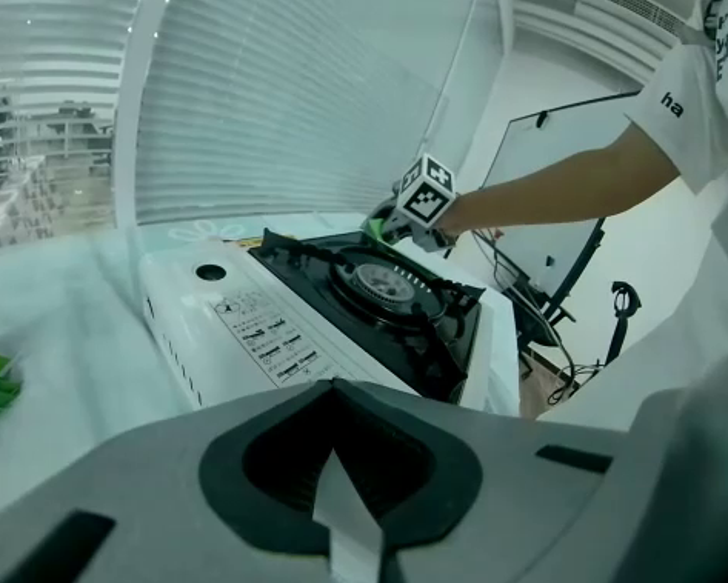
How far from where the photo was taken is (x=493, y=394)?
11.50 inches

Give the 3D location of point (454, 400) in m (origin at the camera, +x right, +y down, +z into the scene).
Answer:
(0.062, 0.074, 0.152)

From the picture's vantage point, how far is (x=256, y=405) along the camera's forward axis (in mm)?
79

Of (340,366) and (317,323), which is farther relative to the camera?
(317,323)

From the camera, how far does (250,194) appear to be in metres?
0.46

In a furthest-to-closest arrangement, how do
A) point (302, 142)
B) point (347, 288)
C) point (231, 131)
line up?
point (302, 142)
point (231, 131)
point (347, 288)

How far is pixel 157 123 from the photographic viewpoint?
220 mm

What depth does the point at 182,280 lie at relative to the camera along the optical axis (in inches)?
5.21

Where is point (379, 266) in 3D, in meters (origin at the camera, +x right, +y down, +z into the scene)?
(0.019, -0.030, 0.285)

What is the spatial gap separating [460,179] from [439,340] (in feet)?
7.02

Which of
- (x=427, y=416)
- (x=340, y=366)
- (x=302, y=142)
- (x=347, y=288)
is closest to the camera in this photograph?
(x=427, y=416)

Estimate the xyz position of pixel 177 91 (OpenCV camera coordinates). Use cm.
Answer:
(-28.1, -31.4, 21.1)

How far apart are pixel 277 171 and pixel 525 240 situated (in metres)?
1.16

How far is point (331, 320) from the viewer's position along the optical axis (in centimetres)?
16.8

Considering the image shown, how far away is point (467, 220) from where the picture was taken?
1.113ft

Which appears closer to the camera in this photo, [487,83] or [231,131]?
[231,131]

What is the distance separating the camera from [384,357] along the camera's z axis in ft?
0.52

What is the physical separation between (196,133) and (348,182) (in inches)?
20.44

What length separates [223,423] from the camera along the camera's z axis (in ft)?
0.21

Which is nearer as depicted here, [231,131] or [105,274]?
[105,274]

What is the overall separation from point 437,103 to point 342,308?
46.29 inches

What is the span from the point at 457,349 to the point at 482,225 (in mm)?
216

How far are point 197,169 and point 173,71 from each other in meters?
0.18
